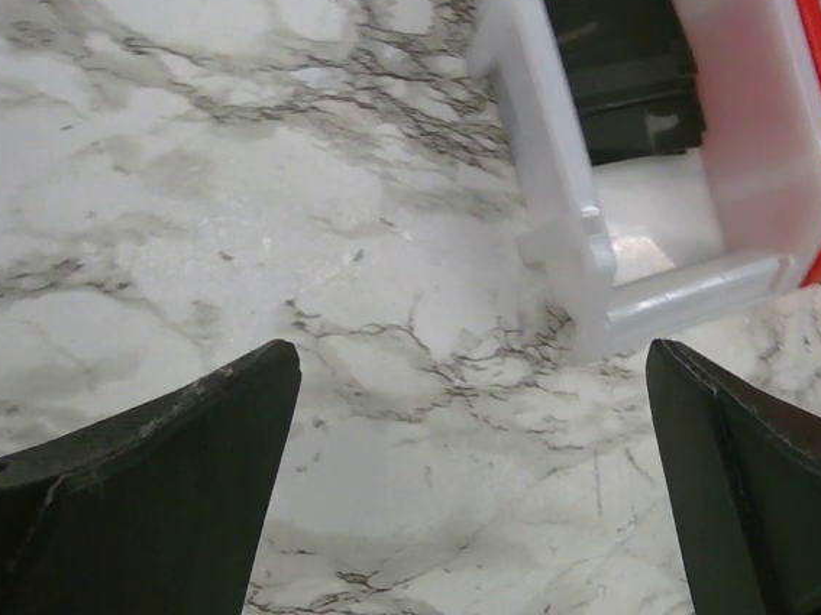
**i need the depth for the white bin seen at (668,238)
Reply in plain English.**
The white bin seen at (668,238) is at a depth of 31.9 cm.

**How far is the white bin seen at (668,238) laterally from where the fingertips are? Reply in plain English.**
To be in line with the white bin seen at (668,238), the fingertips should slide 9.1 cm right.

